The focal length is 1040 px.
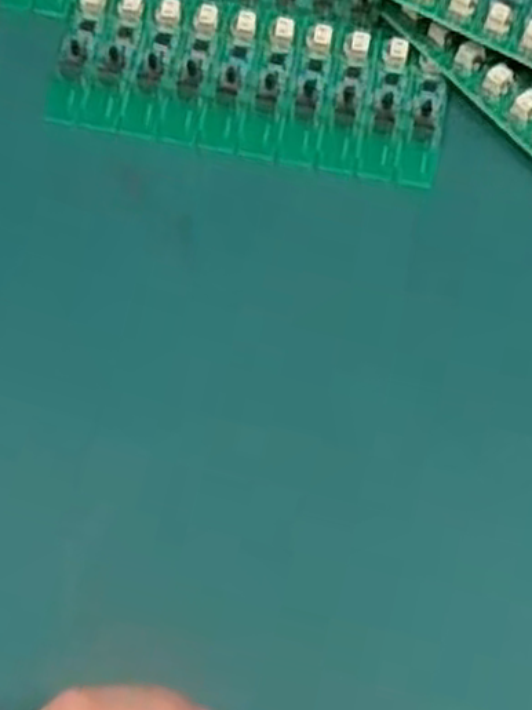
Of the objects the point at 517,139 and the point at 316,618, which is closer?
the point at 316,618

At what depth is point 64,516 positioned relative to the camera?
0.31 m

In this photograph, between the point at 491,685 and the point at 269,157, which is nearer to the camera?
the point at 491,685

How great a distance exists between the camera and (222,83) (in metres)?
0.37

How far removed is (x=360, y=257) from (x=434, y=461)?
74 mm

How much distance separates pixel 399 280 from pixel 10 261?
5.02 inches

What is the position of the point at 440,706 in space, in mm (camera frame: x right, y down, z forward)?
(49, 99, 290)

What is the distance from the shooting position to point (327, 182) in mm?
359

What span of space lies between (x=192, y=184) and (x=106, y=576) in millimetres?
136

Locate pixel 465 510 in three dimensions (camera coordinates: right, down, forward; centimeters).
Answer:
(6.1, 4.7, 31.3)

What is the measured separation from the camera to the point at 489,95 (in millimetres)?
364

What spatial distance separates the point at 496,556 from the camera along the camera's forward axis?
0.31 meters

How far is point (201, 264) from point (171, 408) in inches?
2.04

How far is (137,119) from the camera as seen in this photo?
36.8 cm

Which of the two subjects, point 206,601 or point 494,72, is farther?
point 494,72

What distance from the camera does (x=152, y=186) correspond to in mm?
357

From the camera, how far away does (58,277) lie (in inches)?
13.45

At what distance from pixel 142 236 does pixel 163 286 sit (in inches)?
0.81

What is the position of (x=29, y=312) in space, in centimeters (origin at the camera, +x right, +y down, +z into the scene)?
(-7.5, -1.4, 33.6)

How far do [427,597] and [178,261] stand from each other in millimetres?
135

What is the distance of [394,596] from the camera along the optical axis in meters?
0.30
